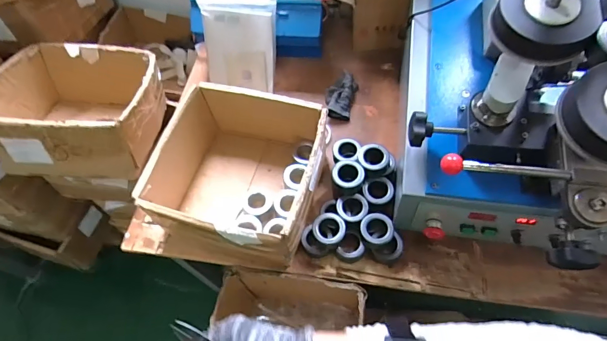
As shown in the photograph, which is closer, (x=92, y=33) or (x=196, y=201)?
(x=196, y=201)

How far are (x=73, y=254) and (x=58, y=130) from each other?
2.234 ft

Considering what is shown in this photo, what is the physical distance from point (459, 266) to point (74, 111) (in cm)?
106.2

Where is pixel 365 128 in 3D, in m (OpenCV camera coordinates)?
(0.158, -0.107, 0.953)

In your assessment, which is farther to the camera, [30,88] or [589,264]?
[30,88]

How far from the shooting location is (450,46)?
0.78 m

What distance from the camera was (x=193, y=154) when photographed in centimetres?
90.2

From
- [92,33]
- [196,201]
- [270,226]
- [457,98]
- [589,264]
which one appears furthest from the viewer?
[92,33]

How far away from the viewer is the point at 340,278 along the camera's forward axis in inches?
30.10

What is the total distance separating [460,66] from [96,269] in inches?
55.09

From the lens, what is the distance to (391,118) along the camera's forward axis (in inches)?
37.45

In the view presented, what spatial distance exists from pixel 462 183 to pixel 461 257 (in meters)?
0.21

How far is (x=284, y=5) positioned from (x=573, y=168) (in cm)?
72.0

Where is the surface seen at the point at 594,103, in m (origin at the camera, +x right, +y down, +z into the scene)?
(0.348, -0.080, 0.446)

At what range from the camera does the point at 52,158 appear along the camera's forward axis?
2.690 ft

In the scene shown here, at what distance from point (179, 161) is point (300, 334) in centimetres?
62.5

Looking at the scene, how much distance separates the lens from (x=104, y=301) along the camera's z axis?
1407mm

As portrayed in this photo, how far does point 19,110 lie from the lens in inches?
35.62

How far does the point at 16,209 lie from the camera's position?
3.350 ft

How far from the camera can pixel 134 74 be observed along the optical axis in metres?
1.06

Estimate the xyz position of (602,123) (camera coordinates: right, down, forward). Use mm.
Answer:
(348, -55, 433)

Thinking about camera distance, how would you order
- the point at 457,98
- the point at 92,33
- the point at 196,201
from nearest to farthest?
the point at 457,98
the point at 196,201
the point at 92,33

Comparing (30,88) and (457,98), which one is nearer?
(457,98)
